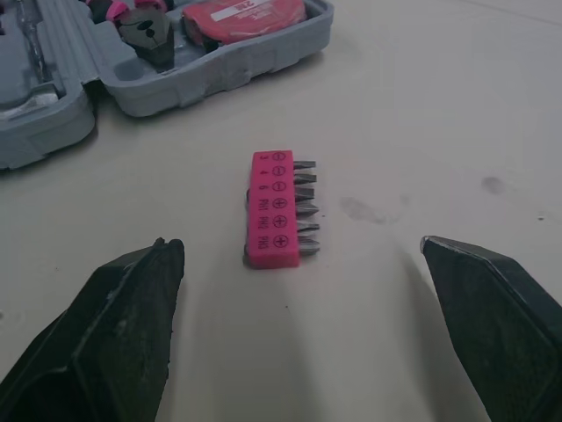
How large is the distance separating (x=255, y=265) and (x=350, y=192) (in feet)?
0.157

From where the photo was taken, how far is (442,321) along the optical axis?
0.100 m

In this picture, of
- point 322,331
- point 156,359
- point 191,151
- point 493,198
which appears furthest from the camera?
point 191,151

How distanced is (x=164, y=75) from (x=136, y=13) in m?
0.086

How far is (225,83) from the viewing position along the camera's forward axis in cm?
17.3

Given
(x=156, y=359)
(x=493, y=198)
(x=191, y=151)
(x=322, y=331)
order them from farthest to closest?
(x=191, y=151), (x=493, y=198), (x=322, y=331), (x=156, y=359)

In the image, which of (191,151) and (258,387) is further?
(191,151)

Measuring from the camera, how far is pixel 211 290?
11.2cm

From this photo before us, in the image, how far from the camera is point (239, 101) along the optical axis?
17.8cm

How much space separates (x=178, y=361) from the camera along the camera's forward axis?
0.098 meters

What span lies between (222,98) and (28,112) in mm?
87

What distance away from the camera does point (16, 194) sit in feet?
0.486

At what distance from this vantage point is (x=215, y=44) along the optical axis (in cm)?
18.0

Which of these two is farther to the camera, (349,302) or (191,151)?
(191,151)

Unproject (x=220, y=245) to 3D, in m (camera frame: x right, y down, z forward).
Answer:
(-0.022, 0.012, 0.123)

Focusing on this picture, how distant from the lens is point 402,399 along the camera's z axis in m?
0.088

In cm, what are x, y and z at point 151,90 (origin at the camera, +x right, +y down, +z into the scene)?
(-6.0, -5.5, 15.6)

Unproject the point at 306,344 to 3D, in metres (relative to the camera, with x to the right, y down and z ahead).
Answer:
(0.007, 0.038, 0.099)

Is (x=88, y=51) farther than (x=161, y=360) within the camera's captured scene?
Yes

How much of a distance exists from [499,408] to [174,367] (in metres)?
0.079

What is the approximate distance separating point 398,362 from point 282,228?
52 millimetres

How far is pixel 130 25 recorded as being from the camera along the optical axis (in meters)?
0.200

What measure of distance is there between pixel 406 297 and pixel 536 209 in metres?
0.064
